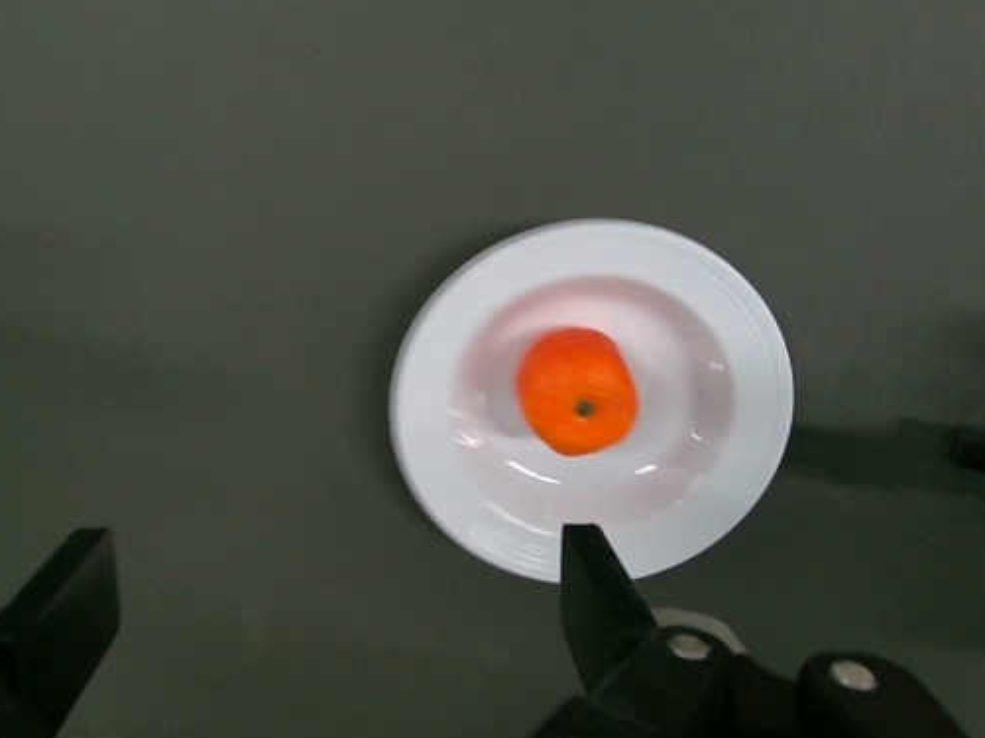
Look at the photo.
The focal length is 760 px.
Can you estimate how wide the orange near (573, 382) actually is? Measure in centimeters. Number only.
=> 5.9
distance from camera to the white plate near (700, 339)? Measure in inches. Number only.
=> 16.4
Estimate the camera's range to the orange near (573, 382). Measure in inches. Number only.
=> 15.5
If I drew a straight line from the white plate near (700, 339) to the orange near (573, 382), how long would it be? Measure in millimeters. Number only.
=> 82
